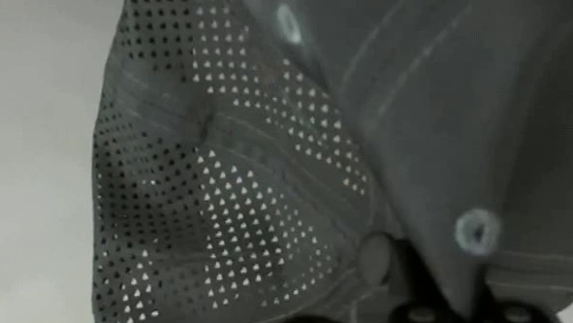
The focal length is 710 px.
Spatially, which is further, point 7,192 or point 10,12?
point 10,12

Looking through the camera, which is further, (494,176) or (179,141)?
(179,141)

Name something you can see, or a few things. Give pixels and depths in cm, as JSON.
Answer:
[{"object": "cap", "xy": [505, 89], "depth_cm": 13.8}]

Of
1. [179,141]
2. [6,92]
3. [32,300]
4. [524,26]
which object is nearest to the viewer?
[524,26]

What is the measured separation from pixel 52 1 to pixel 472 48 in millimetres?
1321

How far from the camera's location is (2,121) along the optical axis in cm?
108.6

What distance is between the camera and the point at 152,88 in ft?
0.695

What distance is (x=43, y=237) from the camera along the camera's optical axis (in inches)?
36.75

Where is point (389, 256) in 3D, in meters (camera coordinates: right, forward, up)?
(0.023, 0.157, -0.021)

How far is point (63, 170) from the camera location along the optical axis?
1030 millimetres

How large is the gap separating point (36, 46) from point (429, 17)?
1.195 metres

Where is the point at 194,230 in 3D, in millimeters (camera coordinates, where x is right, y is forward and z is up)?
(-28, 218, -21)

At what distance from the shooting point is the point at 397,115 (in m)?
0.146

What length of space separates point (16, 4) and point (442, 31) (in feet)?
4.289

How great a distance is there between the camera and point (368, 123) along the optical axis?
0.149 metres

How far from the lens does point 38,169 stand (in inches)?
40.25

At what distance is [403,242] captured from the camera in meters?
0.156

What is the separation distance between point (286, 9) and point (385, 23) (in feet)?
0.084
